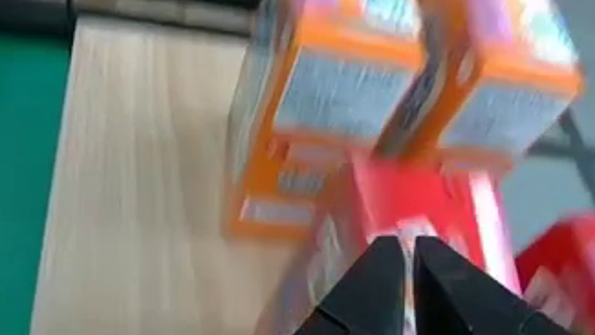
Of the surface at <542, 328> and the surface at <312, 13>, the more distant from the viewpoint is the surface at <312, 13>.
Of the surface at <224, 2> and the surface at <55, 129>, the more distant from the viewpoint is the surface at <224, 2>.
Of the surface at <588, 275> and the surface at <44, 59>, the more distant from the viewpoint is the surface at <44, 59>.
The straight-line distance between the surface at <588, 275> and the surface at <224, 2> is 0.303 m.
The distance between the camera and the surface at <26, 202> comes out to 0.293 m.
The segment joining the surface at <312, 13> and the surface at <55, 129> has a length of 0.198 m.
